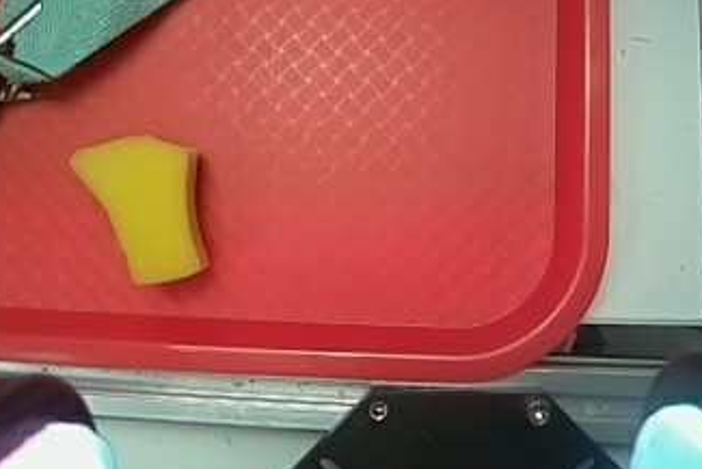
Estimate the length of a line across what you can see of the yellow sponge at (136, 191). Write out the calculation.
Real size ≈ 5.5 cm
Endpoints: (131, 136), (146, 284)
Size in the image = √((146 − 131)² + (284 − 136)²) = 149 px
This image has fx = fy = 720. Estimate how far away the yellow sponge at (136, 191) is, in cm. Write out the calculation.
Distance from the camera = focal length × real size / size in the image = 720 × 5.5 / 149 = 26.6 cm
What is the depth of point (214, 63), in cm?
29.5
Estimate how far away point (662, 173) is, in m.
0.296
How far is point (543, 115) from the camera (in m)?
0.291
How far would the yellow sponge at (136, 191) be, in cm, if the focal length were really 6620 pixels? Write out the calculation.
Distance from the camera = focal length × real size / size in the image = 6620 × 5.5 / 149 = 244.4 cm
